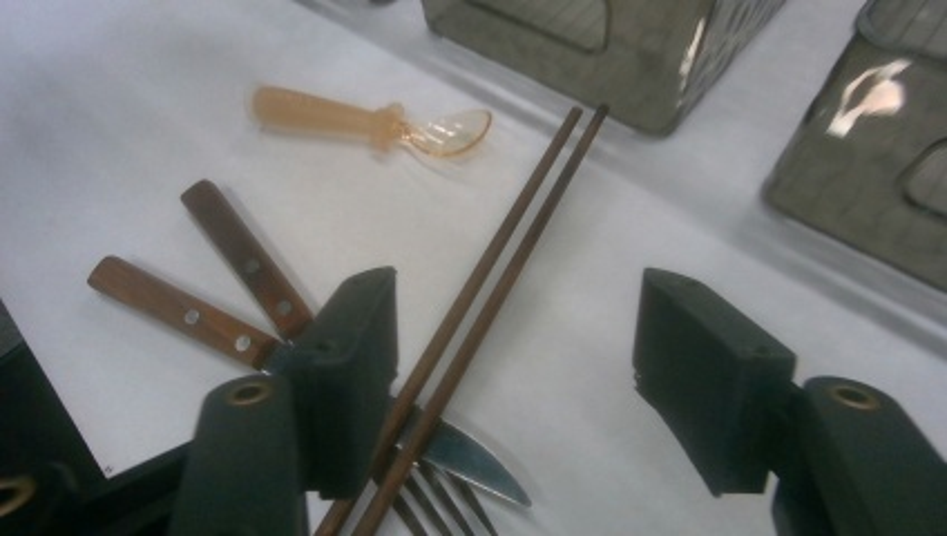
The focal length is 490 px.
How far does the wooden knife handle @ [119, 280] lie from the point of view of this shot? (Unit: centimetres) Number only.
20.6
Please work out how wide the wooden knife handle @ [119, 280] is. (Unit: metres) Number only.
0.014
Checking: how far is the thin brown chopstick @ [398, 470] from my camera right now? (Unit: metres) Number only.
0.159
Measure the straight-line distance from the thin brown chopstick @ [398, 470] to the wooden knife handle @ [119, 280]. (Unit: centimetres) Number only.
14.8
